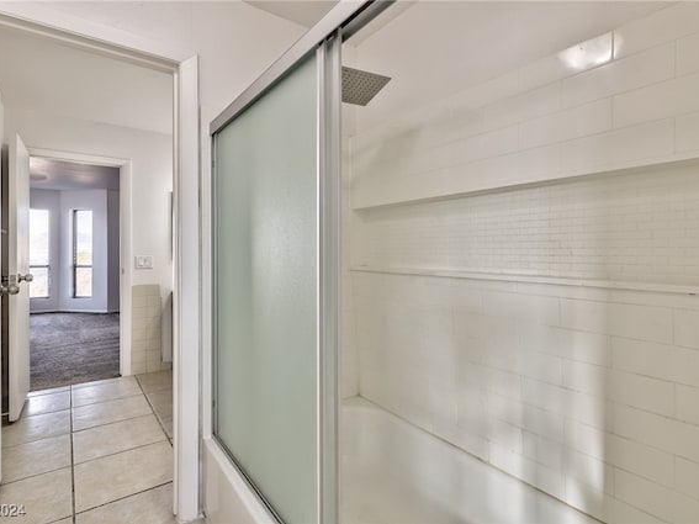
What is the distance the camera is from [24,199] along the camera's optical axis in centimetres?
268

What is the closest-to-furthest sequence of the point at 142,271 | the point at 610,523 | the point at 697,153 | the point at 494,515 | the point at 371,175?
the point at 697,153 < the point at 610,523 < the point at 494,515 < the point at 371,175 < the point at 142,271

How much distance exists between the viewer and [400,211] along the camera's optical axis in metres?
2.11

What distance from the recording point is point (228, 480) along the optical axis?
140cm

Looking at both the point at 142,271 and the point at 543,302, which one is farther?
the point at 142,271

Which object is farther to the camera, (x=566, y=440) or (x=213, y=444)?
(x=213, y=444)

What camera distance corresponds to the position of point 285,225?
1.15 m

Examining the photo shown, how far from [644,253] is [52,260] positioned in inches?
340

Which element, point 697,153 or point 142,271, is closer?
point 697,153

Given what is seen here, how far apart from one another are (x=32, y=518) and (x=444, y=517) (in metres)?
1.79

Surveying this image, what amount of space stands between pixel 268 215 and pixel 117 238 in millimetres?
7002

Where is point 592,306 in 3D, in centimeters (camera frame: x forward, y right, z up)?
(129, 83, -15)

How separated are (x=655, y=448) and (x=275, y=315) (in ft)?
4.11

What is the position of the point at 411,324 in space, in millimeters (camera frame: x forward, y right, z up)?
(2013, 330, -336)

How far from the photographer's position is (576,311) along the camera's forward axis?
1331 mm

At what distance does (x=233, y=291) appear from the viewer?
1.52m

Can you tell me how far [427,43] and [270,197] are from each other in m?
1.21

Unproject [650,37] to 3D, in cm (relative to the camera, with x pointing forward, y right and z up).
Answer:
(112, 90, 67)

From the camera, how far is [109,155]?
3.42 metres

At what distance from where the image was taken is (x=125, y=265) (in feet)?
11.7

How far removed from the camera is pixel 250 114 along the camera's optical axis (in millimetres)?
1377

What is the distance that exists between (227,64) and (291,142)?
93cm

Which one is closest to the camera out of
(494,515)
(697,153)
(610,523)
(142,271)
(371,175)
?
(697,153)
